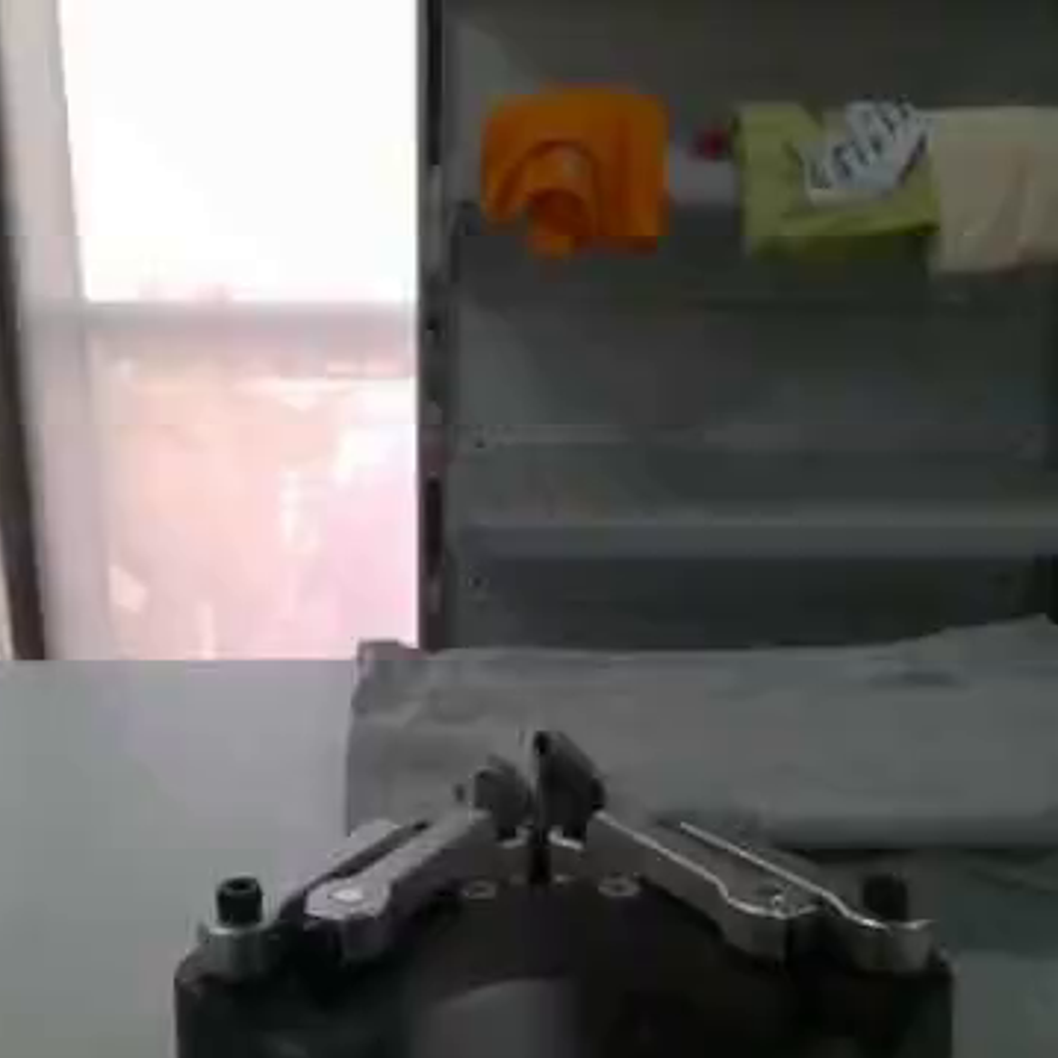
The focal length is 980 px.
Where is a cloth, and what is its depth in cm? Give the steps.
Location: (570, 139)
Edge pixels: (481, 172), (664, 172)
Apparent size = 664 - 481 = 183 px
Real size ~ 17.9 cm
Depth = focal length * real size / apparent size = 980 * 17.9 / 183 = 95.9 cm
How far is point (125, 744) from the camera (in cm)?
40.9
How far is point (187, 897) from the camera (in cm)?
30.8
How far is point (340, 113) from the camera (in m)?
1.468
